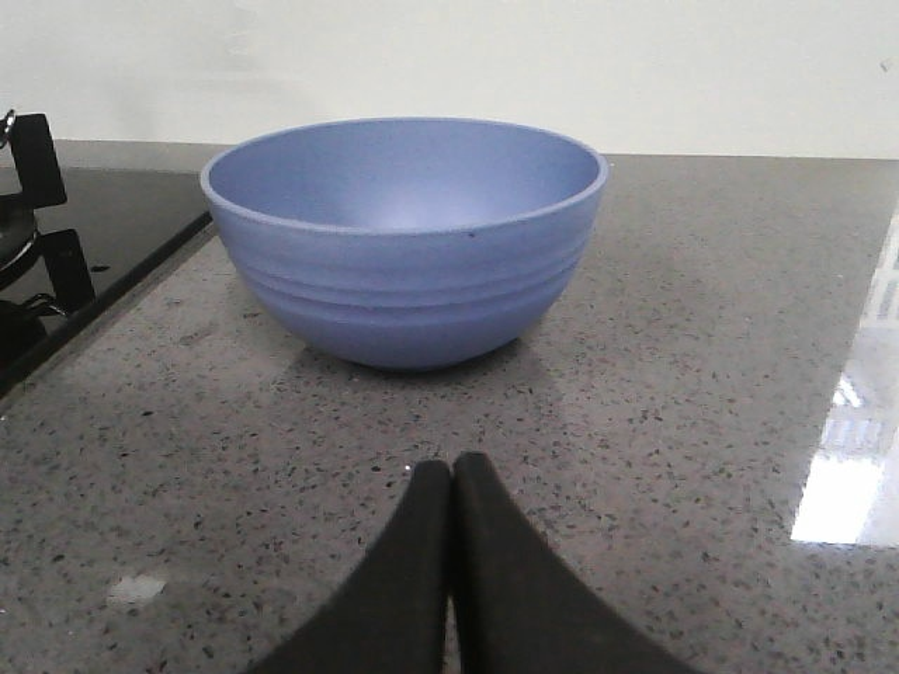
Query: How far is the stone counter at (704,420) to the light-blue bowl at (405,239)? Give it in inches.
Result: 4.9
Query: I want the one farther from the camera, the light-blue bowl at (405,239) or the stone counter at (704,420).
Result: stone counter
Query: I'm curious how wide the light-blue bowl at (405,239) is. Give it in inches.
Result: 4.8
